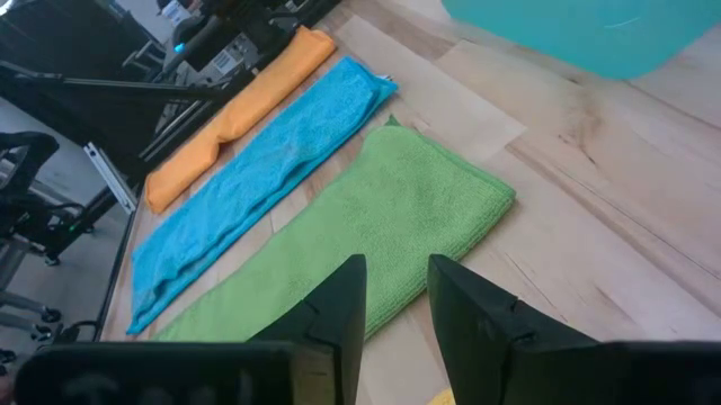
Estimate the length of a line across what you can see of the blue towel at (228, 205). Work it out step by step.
Physical size ≈ 38.9 cm
Opposite edges: (133, 295), (371, 73)
Apparent size = √((371 − 133)² + (295 − 73)²) = 325 px
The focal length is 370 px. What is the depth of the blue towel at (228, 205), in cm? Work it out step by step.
Depth = focal length × physical size / apparent size = 370 × 38.9 / 325 = 44.3 cm
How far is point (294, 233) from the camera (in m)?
0.325
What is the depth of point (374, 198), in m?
0.290
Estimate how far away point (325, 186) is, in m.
0.349
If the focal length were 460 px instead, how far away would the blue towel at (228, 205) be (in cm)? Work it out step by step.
Depth = focal length × physical size / apparent size = 460 × 38.9 / 325 = 55.1 cm
